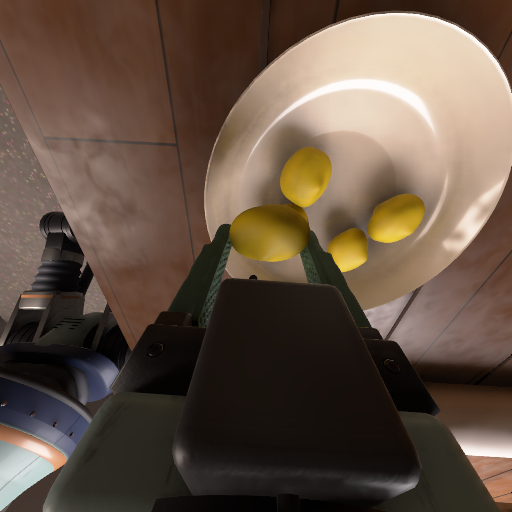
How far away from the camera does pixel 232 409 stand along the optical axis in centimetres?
2.7

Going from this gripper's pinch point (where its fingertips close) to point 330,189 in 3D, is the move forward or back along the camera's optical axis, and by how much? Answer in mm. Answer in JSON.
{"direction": "forward", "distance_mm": 48}

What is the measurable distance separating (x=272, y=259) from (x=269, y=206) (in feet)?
0.122

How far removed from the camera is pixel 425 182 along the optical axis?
0.659ft

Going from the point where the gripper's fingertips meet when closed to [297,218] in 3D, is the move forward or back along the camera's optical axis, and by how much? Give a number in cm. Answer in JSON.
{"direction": "back", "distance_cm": 4.3}

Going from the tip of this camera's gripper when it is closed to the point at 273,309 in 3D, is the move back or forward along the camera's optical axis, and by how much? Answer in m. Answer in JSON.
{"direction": "back", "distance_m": 0.125}

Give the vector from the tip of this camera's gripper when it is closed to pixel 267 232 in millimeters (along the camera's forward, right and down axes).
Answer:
(-46, -1, 3)

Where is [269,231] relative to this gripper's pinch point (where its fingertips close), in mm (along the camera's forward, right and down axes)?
(-47, 0, 2)

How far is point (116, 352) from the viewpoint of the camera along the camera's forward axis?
1.717ft

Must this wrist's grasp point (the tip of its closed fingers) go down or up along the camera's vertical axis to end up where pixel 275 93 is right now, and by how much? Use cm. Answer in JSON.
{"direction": "up", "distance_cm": 10.8}

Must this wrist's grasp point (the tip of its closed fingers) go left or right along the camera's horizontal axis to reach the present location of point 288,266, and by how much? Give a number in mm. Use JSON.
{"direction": "right", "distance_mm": 35}

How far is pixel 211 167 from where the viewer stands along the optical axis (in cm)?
16.4

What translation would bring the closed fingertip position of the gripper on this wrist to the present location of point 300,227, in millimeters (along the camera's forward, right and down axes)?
(-43, 20, -1)

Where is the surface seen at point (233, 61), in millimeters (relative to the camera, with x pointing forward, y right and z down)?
(169, -19, -168)

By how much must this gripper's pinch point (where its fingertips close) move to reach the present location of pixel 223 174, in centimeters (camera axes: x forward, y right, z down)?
(1.4, -3.9, -5.8)

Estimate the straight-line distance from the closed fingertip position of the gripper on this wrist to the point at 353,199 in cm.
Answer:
12.3

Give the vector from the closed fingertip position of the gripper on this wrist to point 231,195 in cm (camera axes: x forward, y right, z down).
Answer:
(3.9, -3.4, -4.6)

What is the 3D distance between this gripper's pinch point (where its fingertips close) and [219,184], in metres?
0.067

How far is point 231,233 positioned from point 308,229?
0.053 meters

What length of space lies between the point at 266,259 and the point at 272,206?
0.116 ft
